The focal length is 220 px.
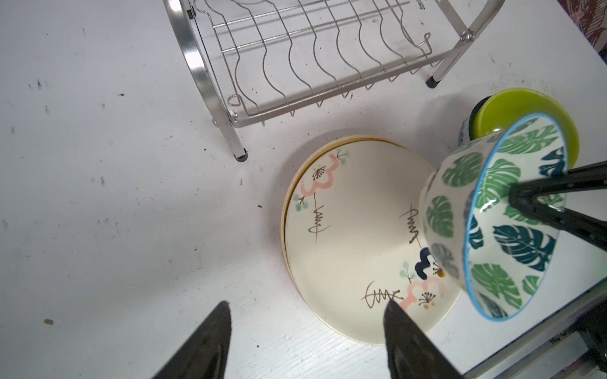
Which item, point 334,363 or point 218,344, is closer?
point 218,344

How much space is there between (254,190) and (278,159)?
49 mm

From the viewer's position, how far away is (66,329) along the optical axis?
0.759 feet

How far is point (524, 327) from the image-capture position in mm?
275

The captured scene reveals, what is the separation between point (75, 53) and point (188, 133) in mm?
190

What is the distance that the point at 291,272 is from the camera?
0.227 m

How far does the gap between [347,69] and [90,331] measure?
0.426 meters

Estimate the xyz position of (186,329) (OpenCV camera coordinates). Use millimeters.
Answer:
(-122, 136, 241)

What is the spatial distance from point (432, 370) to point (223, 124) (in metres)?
0.210

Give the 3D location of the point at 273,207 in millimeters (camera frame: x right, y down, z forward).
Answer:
(-37, 21, 278)

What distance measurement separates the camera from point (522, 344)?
27.0 centimetres

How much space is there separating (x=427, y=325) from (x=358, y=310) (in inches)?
2.67

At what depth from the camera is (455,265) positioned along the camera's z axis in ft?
0.420

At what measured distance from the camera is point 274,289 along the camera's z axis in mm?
257

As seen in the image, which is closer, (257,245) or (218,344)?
(218,344)

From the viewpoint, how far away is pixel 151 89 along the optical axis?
298mm

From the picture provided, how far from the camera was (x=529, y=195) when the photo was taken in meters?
0.168

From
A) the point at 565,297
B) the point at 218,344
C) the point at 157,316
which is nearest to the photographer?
the point at 218,344

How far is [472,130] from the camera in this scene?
10.39 inches

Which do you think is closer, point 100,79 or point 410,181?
point 410,181

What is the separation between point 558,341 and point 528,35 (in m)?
0.461

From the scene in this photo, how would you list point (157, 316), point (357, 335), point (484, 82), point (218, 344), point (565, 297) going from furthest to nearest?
point (484, 82), point (565, 297), point (157, 316), point (357, 335), point (218, 344)

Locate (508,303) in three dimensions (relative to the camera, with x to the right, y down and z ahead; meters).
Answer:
(0.141, 0.073, 0.155)
